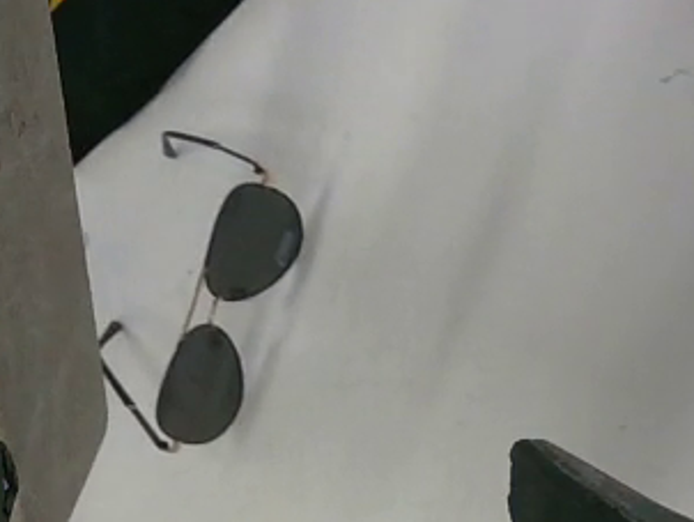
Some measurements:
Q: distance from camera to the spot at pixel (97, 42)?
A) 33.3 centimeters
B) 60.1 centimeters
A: B
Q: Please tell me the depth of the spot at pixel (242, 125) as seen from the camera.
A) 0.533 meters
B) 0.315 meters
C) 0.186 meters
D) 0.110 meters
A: A
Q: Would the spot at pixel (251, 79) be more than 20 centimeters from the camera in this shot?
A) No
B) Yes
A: B
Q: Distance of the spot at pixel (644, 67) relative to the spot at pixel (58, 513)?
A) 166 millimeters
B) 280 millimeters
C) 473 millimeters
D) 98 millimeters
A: B
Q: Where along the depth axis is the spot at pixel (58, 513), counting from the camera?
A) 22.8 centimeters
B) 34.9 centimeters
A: A
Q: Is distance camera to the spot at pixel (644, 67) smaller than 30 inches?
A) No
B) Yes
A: B
